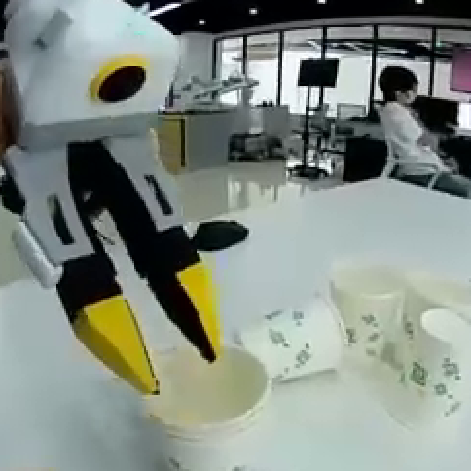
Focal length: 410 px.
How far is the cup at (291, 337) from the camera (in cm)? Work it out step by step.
Physical span ≈ 5.8 cm
Opposite edges: (281, 309), (305, 373)
Apparent span = √((305 - 281)² + (373 - 309)²) = 68 px
Distance = focal length · physical span / apparent span = 410 · 5.8 / 68 = 35.0 cm
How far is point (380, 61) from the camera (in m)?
5.060
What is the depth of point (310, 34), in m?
5.063
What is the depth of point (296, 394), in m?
0.349
